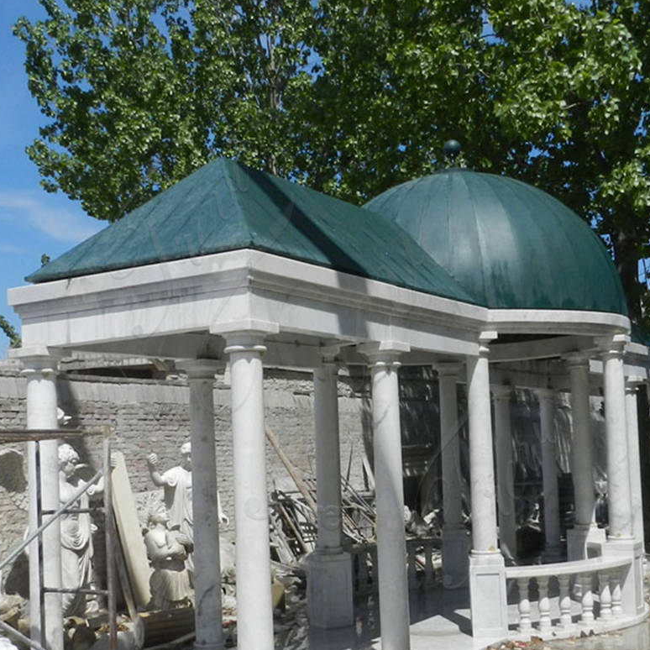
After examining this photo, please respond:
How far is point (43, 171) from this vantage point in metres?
25.2

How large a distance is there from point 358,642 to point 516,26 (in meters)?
10.4

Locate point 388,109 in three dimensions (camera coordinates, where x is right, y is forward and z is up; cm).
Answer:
(123, 1947, 417)

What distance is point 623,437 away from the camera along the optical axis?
12583 millimetres

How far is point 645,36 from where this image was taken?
1672 cm

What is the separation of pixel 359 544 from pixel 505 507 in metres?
2.54

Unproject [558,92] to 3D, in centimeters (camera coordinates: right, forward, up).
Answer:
(371, 1596, 369)

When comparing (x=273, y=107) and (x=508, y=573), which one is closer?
(x=508, y=573)

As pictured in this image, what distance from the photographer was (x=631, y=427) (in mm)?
15178

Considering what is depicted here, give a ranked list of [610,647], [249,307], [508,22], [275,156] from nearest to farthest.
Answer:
[249,307] → [610,647] → [508,22] → [275,156]

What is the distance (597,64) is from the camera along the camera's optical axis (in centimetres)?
1566

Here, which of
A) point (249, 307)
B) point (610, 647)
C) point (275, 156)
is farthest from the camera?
point (275, 156)

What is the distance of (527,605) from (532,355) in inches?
161

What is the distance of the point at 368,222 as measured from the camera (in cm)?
1082

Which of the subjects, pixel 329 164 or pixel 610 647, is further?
pixel 329 164

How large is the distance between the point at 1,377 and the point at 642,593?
8.86 m

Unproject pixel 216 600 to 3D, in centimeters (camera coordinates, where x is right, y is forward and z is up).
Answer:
(-109, 1003, -275)

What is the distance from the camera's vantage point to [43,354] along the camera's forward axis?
8714 millimetres

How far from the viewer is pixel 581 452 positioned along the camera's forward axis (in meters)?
13.8

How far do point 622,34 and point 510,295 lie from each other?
6.18 m

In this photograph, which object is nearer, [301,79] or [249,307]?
[249,307]

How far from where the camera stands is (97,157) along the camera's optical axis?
24213 mm

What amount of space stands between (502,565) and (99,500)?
229 inches
